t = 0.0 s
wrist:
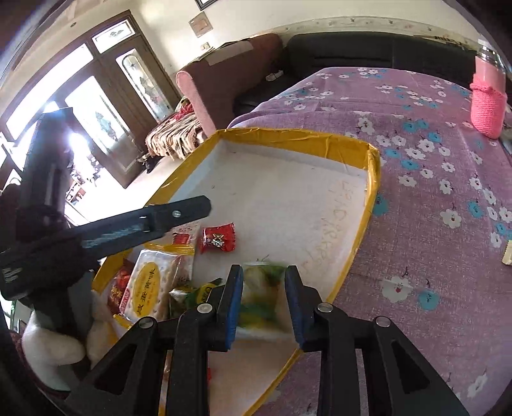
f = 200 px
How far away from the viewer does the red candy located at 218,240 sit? Roughly 7.3 inches.
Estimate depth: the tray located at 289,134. Approximately 8.4 inches.
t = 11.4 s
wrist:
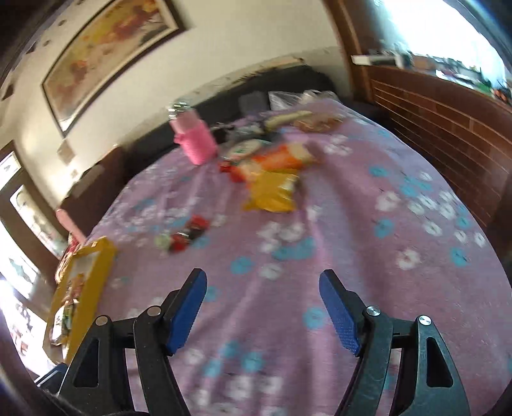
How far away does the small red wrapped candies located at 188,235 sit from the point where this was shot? Depth: 11.2 inches.
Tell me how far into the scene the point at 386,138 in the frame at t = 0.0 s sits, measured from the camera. It's roughly 8.1 inches from the lens.
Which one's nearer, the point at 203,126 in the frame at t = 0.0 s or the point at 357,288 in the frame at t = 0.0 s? It looks like the point at 357,288 in the frame at t = 0.0 s is nearer.
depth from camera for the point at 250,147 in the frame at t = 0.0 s Maybe 10.2 inches.
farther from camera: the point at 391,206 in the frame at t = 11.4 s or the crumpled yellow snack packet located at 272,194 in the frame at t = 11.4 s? The crumpled yellow snack packet located at 272,194 in the frame at t = 11.4 s, I'd say.
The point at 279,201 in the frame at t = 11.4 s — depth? Estimated at 9.7 inches.
